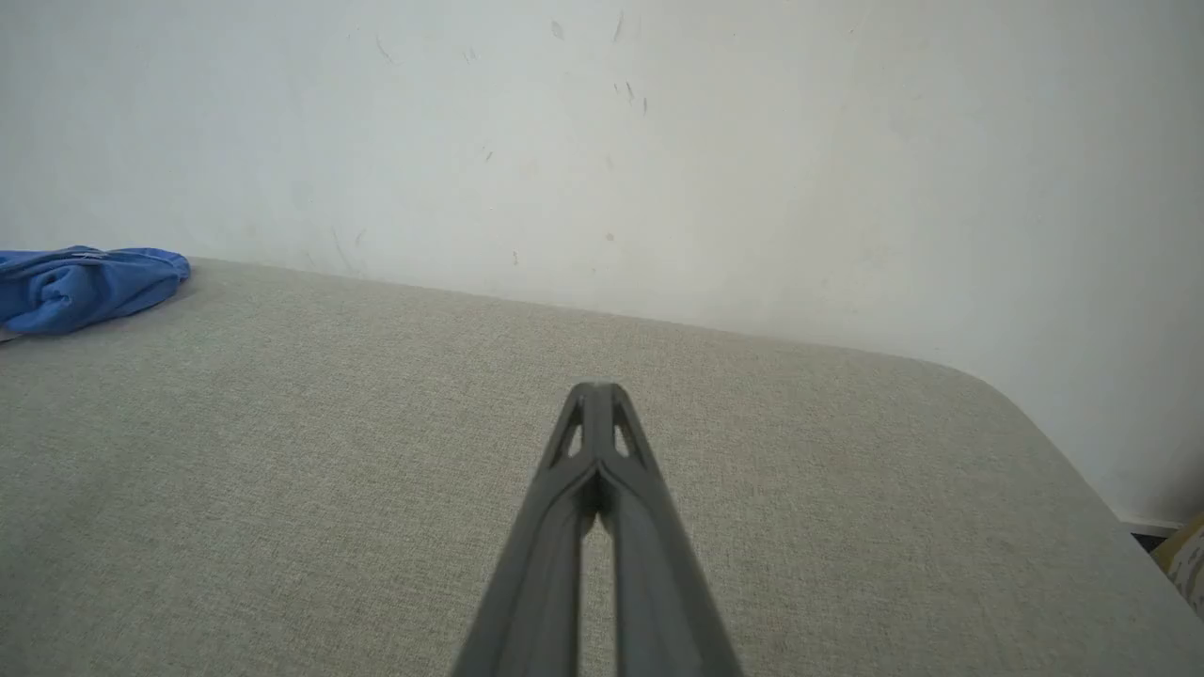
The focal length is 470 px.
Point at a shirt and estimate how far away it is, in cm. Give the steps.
Pixel: (90, 281)
Edges: (92, 248), (96, 324)
Size in the image = √((96 - 92)² + (324 - 248)²) = 76 px
Real size ≈ 6.8 cm
Depth = focal length × real size / size in the image = 470 × 6.8 / 76 = 42.1 cm
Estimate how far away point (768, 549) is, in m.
0.264
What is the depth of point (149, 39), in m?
0.548
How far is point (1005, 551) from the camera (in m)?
0.275
